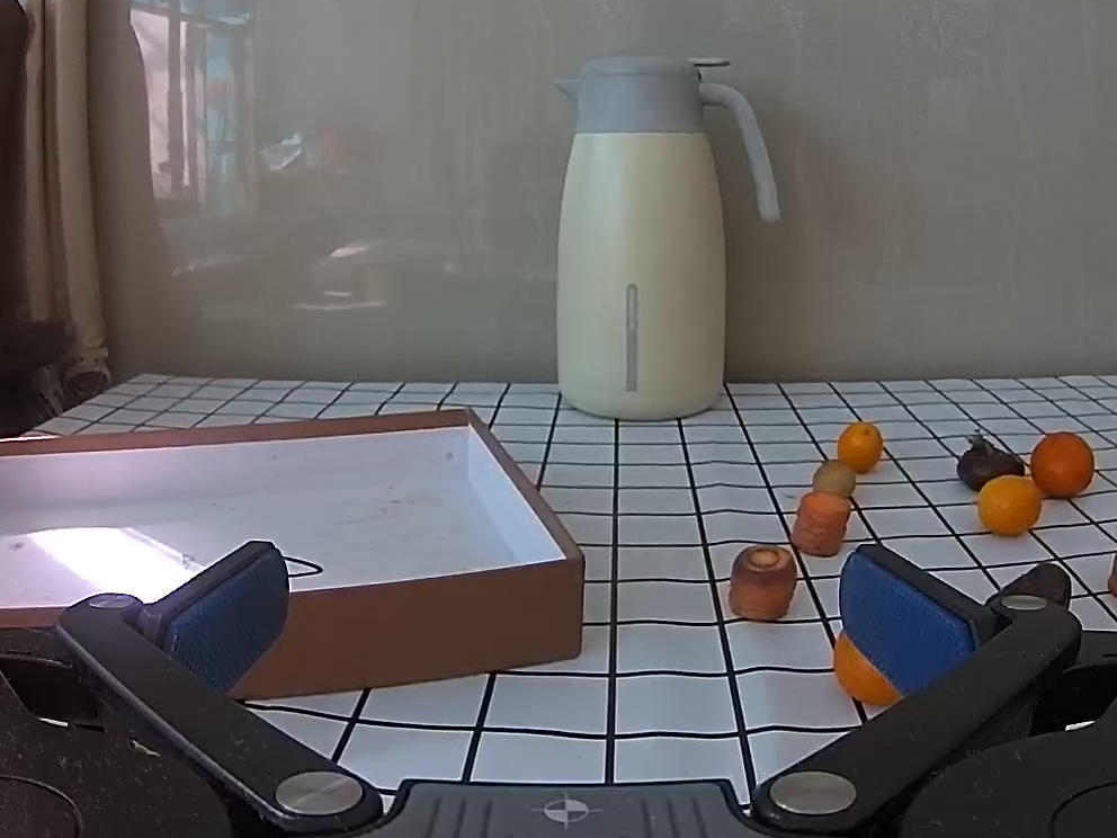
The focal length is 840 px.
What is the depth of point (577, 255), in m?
0.639
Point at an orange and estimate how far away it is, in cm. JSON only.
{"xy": [1064, 456], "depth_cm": 45.2}
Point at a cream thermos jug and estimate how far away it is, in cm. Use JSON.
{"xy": [639, 268], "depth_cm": 61.7}
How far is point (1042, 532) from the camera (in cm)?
41.9
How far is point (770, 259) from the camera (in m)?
0.750
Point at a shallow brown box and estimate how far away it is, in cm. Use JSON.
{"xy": [413, 527], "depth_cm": 45.3}
